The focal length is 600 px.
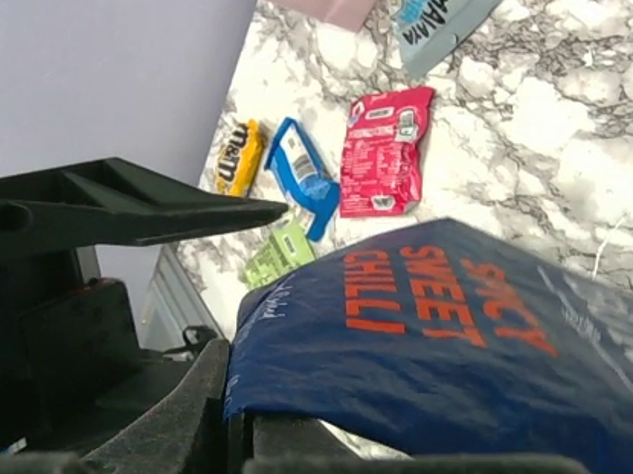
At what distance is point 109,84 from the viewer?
72.7 centimetres

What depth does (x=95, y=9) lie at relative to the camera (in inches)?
26.79

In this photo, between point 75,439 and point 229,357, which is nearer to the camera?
point 229,357

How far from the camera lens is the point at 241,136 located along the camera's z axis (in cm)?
67.2

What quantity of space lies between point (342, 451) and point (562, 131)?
1.157 feet

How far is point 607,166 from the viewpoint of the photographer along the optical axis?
0.36m

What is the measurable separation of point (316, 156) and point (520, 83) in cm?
22.0

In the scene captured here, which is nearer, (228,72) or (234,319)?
(234,319)

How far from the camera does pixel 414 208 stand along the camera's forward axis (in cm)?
47.8

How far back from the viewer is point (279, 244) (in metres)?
0.61

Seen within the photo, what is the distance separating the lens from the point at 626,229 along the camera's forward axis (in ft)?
1.13

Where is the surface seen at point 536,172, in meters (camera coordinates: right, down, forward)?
(0.138, -0.040, 0.395)

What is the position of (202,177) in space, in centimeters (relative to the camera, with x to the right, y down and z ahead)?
(-15.5, -8.0, 80.8)

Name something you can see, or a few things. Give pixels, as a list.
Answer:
- big blue cookie bag (505, 363)

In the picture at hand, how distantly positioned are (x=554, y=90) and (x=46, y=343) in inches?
13.21

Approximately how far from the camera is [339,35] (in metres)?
0.59

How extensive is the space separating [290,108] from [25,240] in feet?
1.65

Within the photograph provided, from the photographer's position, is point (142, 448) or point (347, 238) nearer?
point (142, 448)
